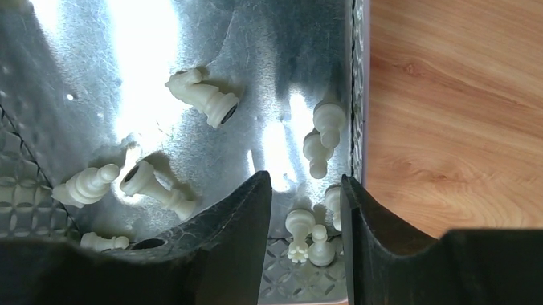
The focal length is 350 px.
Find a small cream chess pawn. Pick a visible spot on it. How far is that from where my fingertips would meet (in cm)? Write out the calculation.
Where the fingertips would meet: at (304, 180), depth ≈ 14.9 cm
Small cream chess pawn: at (83, 190), depth ≈ 17.9 cm
Ahead = object depth − fingertip depth = 17.9 − 14.9 = 3.0 cm
Right of the fingertips ≈ -11.7 cm
Down from the fingertips ≈ 0.9 cm
Straight-line distance = √(ahead² + right² + down²) = √(3.0² + (-11.7)² + 0.9²) = 12.1 cm
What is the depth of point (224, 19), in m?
0.145
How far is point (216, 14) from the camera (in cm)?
14.4
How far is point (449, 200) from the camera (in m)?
0.206
